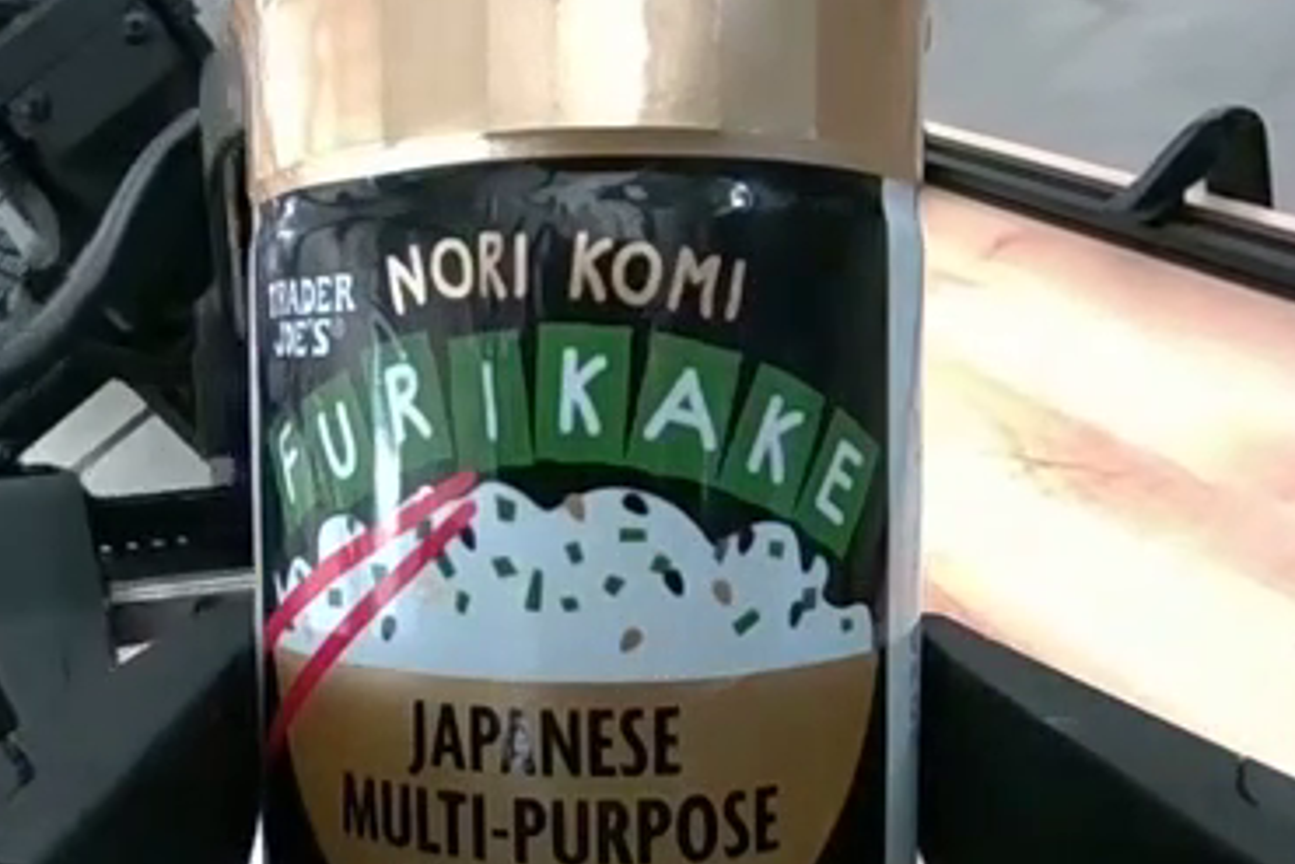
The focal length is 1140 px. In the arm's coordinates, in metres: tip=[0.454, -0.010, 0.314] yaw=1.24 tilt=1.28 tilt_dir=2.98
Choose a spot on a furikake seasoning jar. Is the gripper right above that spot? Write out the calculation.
Furikake seasoning jar: at (579, 494)
Where the gripper would land: (591, 658)
Offset right in the image ~ 0.013 m
Offset up in the image ~ -0.016 m, after correcting for the viewing angle (in raw pixels, the point is above the landing spot)
Image right, in the arm's axes = (cos(yaw), sin(yaw)) = (cos(1.24), sin(1.24)) = (0.325, 0.946)
Image up, in the arm's axes = (-sin(yaw), cos(yaw)) = (-0.946, 0.325)
Move = offset right * image right + offset up * image up = 0.013 * (0.325, 0.946) + (-0.016) * (-0.946, 0.325) = (0.019, 0.007) m
Target = tip + move = (0.454, -0.010) + (0.019, 0.007) = (0.473, -0.003) m
Length of the move = sqrt(0.019**2 + 0.007**2) = 0.02025 m
Lined up (within 0.02 m)? 0.02025 >= 0.02, so no
